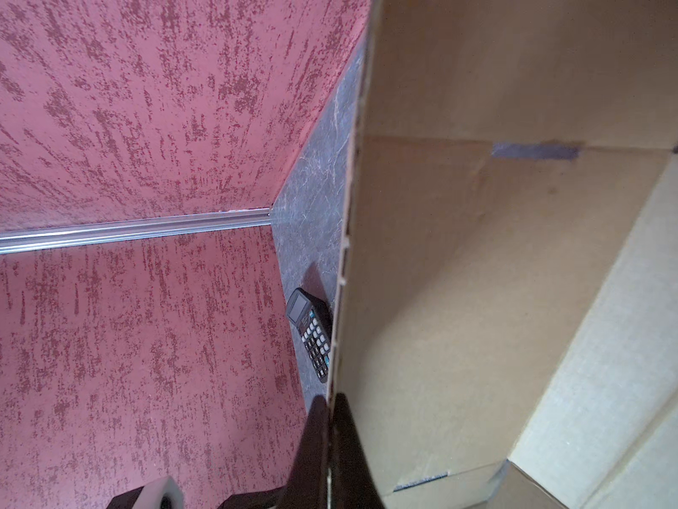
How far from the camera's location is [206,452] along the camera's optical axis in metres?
0.636

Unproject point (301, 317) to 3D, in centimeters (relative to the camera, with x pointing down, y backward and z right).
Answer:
(10.7, -52.4, -7.1)

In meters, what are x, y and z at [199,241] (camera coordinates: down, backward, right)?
(-0.031, -0.726, -0.365)

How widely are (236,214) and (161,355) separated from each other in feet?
1.189

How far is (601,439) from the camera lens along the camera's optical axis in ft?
0.513

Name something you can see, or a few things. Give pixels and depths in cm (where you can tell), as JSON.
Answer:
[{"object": "cardboard", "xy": [495, 286]}, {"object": "black calculator", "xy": [310, 335], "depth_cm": 51.5}]

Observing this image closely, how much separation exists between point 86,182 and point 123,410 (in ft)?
1.458

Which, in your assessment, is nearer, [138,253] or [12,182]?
[12,182]

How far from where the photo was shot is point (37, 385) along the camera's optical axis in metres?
0.541

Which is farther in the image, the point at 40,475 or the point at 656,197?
the point at 40,475

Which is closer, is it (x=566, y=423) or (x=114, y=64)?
(x=566, y=423)

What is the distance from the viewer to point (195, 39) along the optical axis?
28.0 cm

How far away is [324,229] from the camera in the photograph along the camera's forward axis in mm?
459

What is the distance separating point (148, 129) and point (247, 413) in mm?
606

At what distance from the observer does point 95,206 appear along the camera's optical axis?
1.779 feet

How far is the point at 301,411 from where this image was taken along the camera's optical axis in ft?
2.428

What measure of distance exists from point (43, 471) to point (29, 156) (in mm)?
549

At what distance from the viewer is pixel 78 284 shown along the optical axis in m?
0.601
